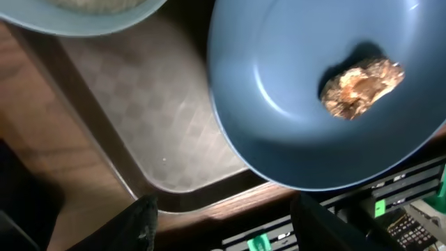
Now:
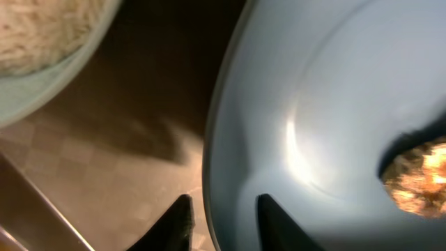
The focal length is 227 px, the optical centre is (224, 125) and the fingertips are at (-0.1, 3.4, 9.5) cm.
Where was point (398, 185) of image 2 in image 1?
[327, 97]
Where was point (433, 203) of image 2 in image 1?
[350, 108]
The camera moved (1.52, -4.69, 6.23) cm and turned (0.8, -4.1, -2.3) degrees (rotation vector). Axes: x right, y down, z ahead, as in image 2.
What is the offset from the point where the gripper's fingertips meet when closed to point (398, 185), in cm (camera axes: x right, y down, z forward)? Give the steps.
In image 1: (327, 97)
Lens distortion: small
With the camera's turn undone = (327, 97) rotated by (-0.8, 4.1, 2.3) degrees = (348, 104)
Shift in y = 104 - 185 = -81 px
Pixels from centre = 104 - 125 = -21 px
Depth = (focal length · move down - pixels from centre · move ahead) / shift = (227 · (-4.69) - (-21) · 6.23) / (-81) = (-1064.63 - (-130.83)) / (-81) = -933.8 / (-81) = 11.5 cm
Right of the camera = (x - centre x) · depth / focal length = (398 - 224) · 11.5 / 227 = 8.8 cm
Down from the camera = (y - centre y) · depth / focal length = (185 - 125) · 11.5 / 227 = 3.0 cm
From the fingertips = (right, down, depth) - fingertips = (8.8, 3.0, 11.5) - (-0.1, 3.4, 9.5) = (8.9, -0.4, 2.0) cm
Between the fingers? no
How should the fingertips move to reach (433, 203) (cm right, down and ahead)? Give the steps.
In image 1: (350, 108)
Lens distortion: small
With the camera's turn undone = (350, 108) rotated by (-0.8, 4.1, 2.3) degrees = (373, 116)
Shift in y = 116 - 203 = -87 px
Pixels from centre = 116 - 125 = -9 px
Depth = (focal length · move down - pixels from centre · move ahead) / shift = (227 · (-4.69) - (-9) · 6.23) / (-87) = (-1064.63 - (-56.07)) / (-87) = -1008.56 / (-87) = 11.6 cm
Right of the camera = (x - centre x) · depth / focal length = (433 - 224) · 11.6 / 227 = 10.7 cm
Down from the camera = (y - centre y) · depth / focal length = (203 - 125) · 11.6 / 227 = 4.0 cm
From the fingertips = (right, down, depth) - fingertips = (10.7, 4.0, 11.6) - (-0.1, 3.4, 9.5) = (10.8, 0.6, 2.1) cm
Between the fingers? no
